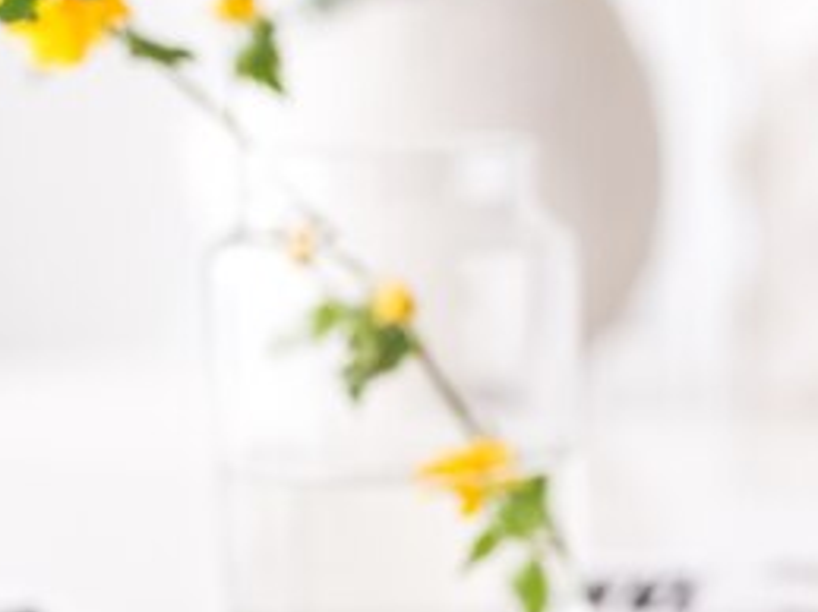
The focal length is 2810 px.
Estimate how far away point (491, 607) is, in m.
0.710
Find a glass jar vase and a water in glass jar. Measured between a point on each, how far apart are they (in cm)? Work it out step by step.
Glass jar vase: at (371, 446), depth ≈ 76.5 cm
Water in glass jar: at (367, 575), depth ≈ 70.8 cm
Offset in the image plane ≈ 3.4 cm
Depth offset = 76.5 − 70.8 = 5.7 cm
Total distance = √(offset in the image plane² + depth offset²) = √(3.4² + 5.7²) = 6.6 cm
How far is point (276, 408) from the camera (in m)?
0.740
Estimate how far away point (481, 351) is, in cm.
78.0
